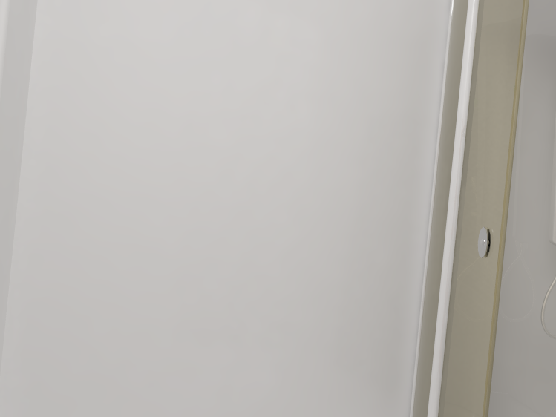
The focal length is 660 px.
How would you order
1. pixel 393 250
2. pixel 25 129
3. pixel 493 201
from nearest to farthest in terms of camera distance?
pixel 493 201 → pixel 25 129 → pixel 393 250

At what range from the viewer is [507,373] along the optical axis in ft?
9.37

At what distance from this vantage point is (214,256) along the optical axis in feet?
8.95

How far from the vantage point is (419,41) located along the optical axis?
281 cm

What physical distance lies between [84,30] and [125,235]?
843 millimetres

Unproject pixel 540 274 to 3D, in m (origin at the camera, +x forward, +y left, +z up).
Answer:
(2.87, -1.15, -0.29)

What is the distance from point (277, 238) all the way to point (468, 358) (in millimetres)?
898

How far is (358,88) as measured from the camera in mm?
2787

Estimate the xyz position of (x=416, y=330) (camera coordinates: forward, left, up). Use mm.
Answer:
(2830, -595, -526)

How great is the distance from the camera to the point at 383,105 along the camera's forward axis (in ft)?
9.18

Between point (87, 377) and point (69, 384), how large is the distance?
0.25 ft

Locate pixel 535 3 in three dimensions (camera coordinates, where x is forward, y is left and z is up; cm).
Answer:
(285, -112, 89)

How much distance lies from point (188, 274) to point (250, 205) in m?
0.38

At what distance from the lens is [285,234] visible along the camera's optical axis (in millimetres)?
2762

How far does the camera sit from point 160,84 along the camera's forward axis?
269 centimetres

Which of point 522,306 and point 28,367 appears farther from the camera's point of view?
point 522,306

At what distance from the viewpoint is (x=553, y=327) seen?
288 cm

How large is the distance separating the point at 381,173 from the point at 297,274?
0.56 m

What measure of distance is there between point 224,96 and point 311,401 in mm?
1334

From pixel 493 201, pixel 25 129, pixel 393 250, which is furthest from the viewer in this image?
pixel 393 250

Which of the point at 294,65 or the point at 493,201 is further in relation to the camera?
the point at 294,65

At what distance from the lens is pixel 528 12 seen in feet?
9.32

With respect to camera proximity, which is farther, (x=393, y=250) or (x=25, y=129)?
(x=393, y=250)
